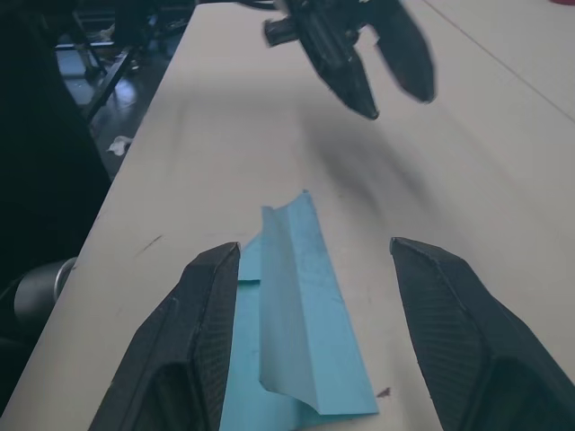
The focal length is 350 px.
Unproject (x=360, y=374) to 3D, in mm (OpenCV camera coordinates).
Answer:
(31, 70, 151)

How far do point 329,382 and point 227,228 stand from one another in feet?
0.358

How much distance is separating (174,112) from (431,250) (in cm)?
29.1

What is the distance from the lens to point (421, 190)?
0.239 m

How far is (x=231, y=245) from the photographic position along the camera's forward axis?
9.7cm

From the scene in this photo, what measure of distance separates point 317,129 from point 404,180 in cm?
8.6

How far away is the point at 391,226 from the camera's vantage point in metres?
0.217

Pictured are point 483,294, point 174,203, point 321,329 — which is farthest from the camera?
point 174,203

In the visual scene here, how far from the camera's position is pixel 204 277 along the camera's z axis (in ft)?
0.245

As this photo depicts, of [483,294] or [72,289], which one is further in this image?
[72,289]

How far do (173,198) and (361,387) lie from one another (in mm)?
166

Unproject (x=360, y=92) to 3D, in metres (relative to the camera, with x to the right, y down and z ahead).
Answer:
(0.041, -0.068, 0.196)

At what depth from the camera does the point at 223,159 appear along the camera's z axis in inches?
10.56

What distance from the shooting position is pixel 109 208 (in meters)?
0.235

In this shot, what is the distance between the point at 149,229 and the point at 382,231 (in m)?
0.145

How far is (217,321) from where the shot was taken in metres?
0.072

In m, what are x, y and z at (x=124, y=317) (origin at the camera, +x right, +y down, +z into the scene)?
(-0.085, 0.054, 0.181)

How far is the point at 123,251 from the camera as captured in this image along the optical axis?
0.686ft

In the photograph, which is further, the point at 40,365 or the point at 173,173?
the point at 173,173

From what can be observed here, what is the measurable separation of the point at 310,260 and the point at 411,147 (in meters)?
0.138

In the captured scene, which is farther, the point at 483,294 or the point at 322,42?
the point at 322,42

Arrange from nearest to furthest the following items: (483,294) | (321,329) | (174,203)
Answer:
1. (483,294)
2. (321,329)
3. (174,203)

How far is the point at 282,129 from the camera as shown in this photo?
29.3 centimetres
